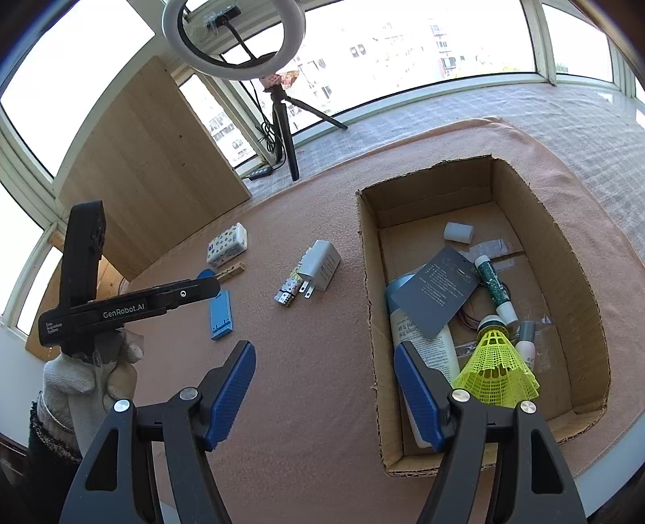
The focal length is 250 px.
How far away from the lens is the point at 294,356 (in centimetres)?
25.8

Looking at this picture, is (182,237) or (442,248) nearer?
(442,248)

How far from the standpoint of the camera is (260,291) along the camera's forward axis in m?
0.333

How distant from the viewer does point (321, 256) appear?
269 mm

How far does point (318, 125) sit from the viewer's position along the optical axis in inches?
20.79

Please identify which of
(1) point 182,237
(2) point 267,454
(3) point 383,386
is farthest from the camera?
(1) point 182,237

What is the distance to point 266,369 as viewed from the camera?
0.867 ft

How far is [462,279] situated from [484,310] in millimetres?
35

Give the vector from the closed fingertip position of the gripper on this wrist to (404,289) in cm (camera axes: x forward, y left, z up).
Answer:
(7.1, -6.6, 2.9)

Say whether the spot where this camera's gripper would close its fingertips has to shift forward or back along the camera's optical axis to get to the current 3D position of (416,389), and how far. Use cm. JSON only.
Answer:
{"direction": "back", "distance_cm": 4.8}

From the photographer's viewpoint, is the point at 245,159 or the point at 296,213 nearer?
the point at 296,213

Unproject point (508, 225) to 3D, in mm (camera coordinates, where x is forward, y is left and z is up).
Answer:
(211, -201, 60)

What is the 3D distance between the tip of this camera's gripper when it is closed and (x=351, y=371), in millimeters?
109

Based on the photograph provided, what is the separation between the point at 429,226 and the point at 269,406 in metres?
0.265

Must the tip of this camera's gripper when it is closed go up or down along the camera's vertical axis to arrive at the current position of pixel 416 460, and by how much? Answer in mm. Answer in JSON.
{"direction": "down", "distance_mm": 94}

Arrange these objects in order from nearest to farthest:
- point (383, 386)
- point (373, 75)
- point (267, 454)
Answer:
point (383, 386) → point (267, 454) → point (373, 75)

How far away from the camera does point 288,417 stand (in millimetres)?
223

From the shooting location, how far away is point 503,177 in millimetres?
195

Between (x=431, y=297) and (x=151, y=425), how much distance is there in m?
0.200

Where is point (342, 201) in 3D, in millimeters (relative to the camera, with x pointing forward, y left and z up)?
(356, -28, 116)

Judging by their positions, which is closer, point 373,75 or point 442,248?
point 442,248

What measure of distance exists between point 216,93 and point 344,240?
17.29 inches

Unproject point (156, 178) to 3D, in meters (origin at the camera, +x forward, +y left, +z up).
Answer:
(0.439, 0.381, 0.232)

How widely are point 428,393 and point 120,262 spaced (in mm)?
857

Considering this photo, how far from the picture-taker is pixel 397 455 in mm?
143

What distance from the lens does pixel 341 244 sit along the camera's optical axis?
0.312 m
